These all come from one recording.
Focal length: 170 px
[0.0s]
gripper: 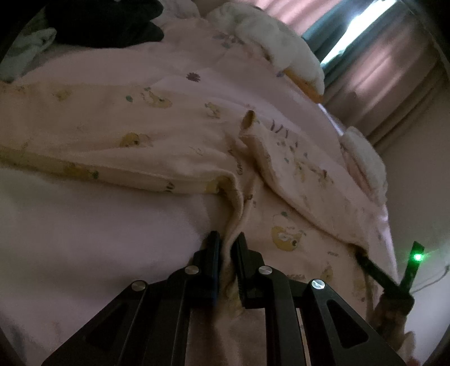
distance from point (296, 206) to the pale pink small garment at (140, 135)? 154mm
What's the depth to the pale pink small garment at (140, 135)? 116mm
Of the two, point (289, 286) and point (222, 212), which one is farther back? point (222, 212)
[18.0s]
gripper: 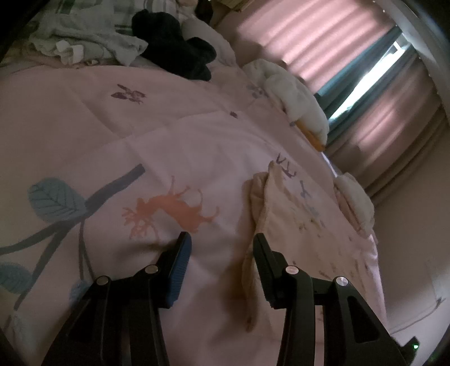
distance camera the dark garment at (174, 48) 319mm
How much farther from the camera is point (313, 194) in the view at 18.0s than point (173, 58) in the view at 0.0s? 155mm
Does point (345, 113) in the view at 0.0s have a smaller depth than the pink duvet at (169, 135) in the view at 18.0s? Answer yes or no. no
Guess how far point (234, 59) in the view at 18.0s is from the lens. 813mm
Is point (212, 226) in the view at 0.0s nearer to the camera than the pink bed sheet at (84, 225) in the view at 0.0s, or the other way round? the pink bed sheet at (84, 225) in the view at 0.0s
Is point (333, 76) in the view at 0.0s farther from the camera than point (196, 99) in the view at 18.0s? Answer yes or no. yes
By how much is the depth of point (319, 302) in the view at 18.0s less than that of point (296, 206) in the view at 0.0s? 97mm
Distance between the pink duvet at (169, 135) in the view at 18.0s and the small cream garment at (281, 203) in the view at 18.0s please 166mm
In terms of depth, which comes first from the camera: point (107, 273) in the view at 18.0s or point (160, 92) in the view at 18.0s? point (107, 273) in the view at 18.0s
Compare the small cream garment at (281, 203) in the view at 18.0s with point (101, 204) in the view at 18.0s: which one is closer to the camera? point (101, 204) in the view at 18.0s
